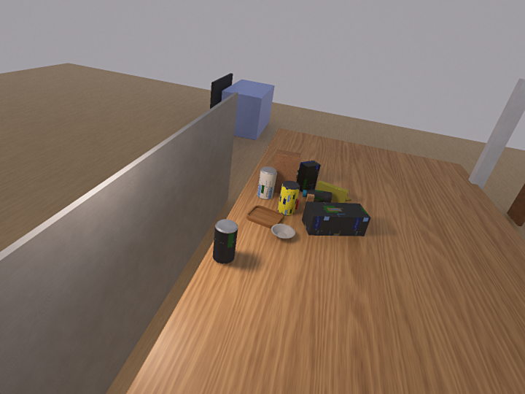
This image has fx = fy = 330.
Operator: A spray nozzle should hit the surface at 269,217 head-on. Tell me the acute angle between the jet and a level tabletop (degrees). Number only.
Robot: 90
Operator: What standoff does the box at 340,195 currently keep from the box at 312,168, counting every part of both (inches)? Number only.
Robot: 0.9
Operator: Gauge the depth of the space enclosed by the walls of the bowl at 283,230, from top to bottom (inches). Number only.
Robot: 0.7
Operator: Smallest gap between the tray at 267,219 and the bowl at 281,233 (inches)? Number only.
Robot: 0.3
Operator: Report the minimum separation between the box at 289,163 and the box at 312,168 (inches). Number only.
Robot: 1.1
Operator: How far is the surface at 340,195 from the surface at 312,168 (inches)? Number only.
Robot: 6.4
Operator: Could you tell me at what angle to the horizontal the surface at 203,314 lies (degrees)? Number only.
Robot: 0
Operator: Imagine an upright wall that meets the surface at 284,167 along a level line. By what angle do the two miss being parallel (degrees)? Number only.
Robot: 0
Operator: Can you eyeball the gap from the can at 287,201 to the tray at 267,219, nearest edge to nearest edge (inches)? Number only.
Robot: 0.4
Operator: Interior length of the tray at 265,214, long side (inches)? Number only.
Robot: 4.3
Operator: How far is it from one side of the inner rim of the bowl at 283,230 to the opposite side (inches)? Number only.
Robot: 2.9
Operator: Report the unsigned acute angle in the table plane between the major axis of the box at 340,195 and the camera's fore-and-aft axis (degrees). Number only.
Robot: 65
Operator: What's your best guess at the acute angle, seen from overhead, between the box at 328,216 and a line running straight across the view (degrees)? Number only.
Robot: 9
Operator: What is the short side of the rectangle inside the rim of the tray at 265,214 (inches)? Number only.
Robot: 3.5
